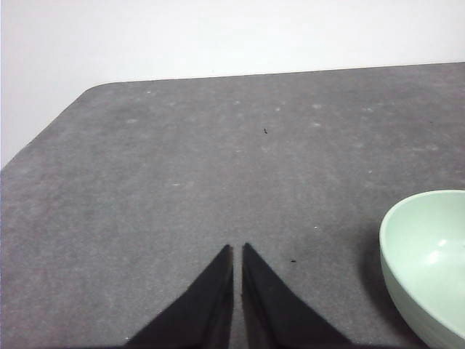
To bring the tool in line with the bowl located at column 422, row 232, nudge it right.
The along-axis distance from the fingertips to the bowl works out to 4.6 in.
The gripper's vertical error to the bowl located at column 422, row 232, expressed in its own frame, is 2.3 in down.
